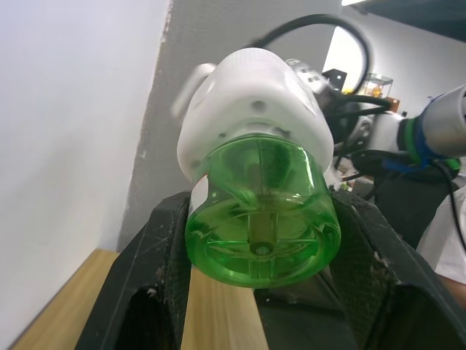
**How far does the green liquid bottle lie from the point of view of this shot (mm)?**
approx. 72 millimeters

**Tell me the width of the green liquid bottle in the real world. [mm]**
approx. 38 millimeters

